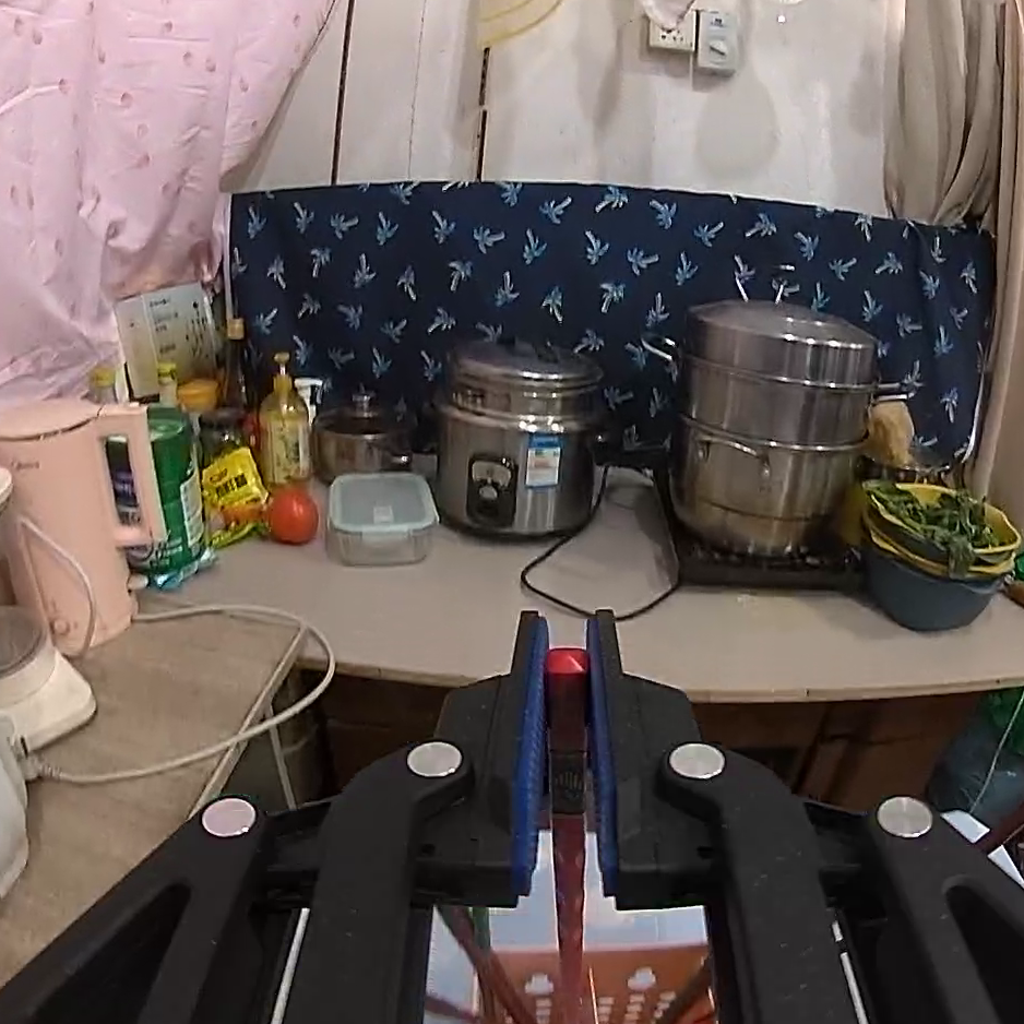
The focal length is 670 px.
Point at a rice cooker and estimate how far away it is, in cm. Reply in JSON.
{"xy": [519, 408], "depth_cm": 92.6}
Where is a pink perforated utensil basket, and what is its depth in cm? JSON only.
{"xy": [633, 985], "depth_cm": 30.0}
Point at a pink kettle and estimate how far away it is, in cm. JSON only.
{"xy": [58, 511], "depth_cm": 52.2}
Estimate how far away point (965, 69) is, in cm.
95.5
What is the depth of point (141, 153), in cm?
78.8
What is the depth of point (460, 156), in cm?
117.0
